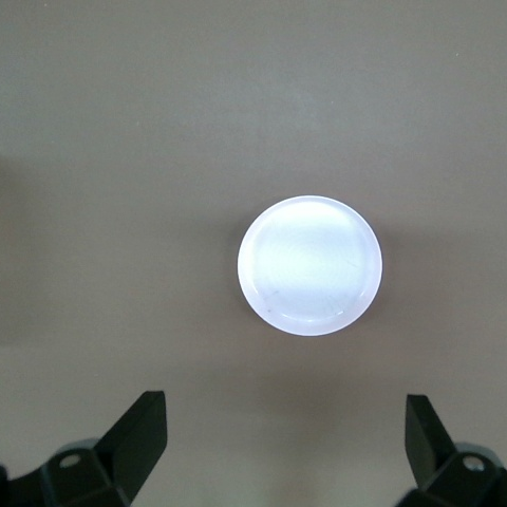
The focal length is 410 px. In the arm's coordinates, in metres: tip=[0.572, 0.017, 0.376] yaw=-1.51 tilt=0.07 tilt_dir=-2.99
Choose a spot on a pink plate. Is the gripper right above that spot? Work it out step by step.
Pink plate: pixel (311, 265)
Spot straight below the gripper: (303, 246)
Gap right in the picture ≈ 0.009 m
Gap up in the picture ≈ -0.026 m
Picture right, in the arm's axes = (cos(yaw), sin(yaw)) = (cos(-1.51), sin(-1.51)) = (0.061, -0.998)
Picture up, in the arm's axes = (-sin(yaw), cos(yaw)) = (0.998, 0.061)
Move = gap right · picture right + gap up · picture up = 0.009 · (0.061, -0.998) + (-0.026) · (0.998, 0.061) = (-0.025, -0.011) m
Target = tip + move = (0.572, 0.017) + (-0.025, -0.011) = (0.547, 0.006) m
Distance to move = √((-0.025)² + (-0.011)²) = 0.027 m
Lined up (within 0.02 m)? 0.027 ≥ 0.02, so no
